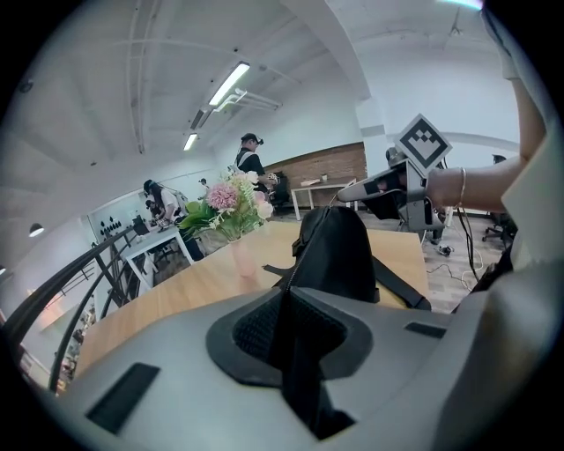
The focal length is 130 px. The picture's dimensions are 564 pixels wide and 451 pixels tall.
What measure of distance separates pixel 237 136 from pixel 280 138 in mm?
1753

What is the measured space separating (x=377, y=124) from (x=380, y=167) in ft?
2.673

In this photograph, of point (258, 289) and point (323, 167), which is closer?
point (258, 289)

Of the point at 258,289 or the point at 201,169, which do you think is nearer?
the point at 258,289

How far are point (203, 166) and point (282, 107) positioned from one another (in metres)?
3.882

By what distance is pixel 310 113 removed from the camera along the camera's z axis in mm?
2381

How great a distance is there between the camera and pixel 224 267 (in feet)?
1.575

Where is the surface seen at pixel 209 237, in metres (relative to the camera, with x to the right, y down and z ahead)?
(-1.958, 0.366, 3.270)

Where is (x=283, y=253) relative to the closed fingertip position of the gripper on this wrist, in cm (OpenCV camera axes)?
(-0.7, 5.8, 38.3)

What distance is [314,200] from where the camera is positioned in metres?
3.235

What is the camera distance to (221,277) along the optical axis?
1.385 feet

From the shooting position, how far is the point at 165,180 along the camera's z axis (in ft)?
12.508

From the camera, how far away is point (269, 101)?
7.701 ft

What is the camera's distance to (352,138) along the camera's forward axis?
221.9 centimetres

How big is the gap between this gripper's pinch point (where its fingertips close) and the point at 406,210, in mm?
192

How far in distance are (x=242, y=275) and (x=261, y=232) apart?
1.125ft

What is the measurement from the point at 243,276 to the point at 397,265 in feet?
1.503

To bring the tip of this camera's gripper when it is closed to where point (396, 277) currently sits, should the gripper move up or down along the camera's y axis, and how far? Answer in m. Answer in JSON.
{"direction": "down", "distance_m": 0.077}

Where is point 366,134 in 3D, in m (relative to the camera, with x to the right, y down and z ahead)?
(1.563, -1.685, 1.988)

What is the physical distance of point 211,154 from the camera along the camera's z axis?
4.864 metres

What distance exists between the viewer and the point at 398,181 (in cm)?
15.0

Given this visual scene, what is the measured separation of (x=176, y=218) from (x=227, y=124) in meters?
3.684

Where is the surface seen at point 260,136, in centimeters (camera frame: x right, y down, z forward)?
(-63.8, -248.0, 334.3)

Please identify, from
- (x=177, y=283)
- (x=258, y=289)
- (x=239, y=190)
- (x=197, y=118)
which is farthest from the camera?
(x=197, y=118)

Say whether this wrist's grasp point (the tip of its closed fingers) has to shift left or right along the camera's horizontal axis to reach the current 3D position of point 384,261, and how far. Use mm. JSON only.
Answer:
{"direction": "right", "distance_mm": 282}

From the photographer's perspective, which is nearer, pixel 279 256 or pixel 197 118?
pixel 279 256

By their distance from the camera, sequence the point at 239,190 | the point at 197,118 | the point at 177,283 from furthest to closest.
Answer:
1. the point at 197,118
2. the point at 177,283
3. the point at 239,190
